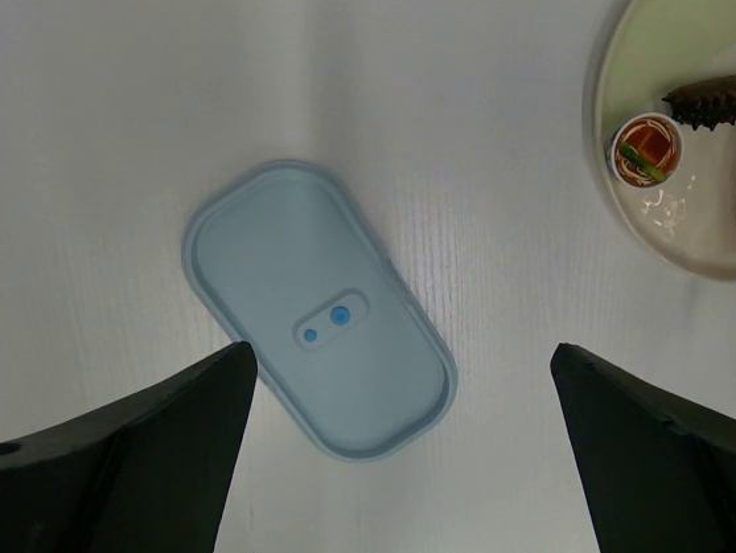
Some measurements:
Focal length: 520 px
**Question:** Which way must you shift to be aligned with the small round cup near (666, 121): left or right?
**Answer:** right

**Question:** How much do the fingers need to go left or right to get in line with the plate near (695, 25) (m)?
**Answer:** right: 0.164 meters

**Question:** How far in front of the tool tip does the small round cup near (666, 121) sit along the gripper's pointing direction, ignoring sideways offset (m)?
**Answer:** 0.175 meters

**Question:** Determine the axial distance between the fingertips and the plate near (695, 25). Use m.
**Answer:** 0.229 meters

